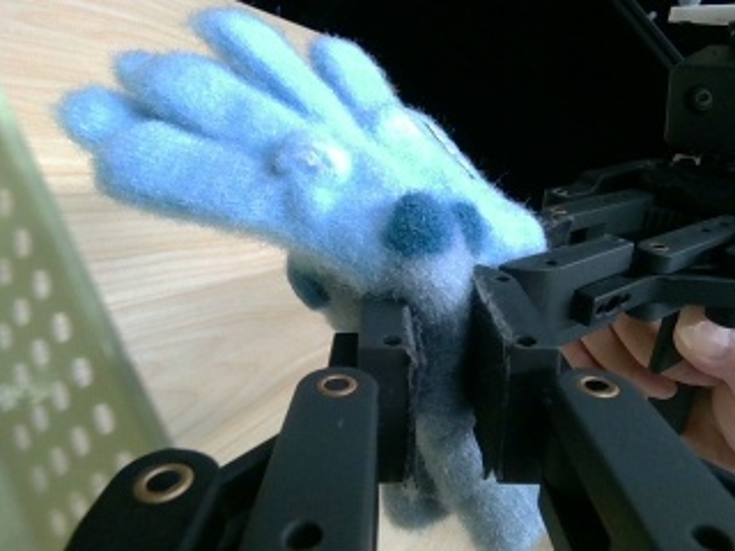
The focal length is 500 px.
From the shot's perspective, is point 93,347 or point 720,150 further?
point 720,150

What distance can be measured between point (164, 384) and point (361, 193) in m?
0.185

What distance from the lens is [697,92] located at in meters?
0.164

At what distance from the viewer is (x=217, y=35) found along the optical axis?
10.2cm

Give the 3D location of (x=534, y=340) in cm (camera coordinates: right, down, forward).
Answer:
(2.4, 0.9, 7.1)

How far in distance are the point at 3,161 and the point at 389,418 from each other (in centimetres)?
15.4

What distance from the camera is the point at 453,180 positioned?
11.3cm

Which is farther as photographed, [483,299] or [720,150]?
[720,150]

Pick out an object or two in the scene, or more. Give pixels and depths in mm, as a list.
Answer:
- glove (297, 173): 88 mm

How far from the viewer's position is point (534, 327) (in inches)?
2.93

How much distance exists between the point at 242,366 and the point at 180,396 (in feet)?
0.132

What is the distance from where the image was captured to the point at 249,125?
9.1cm

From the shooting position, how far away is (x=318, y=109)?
0.334ft

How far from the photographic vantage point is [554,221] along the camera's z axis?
0.150 m

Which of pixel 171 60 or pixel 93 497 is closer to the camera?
pixel 171 60

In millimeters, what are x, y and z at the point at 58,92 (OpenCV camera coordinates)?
(-177, -105, 295)

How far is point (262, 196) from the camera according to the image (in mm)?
85
